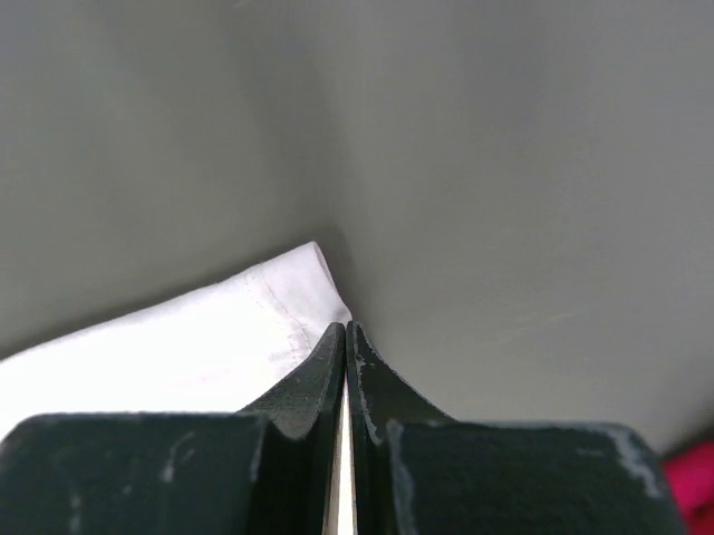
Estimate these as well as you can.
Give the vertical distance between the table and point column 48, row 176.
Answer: About 0 mm.
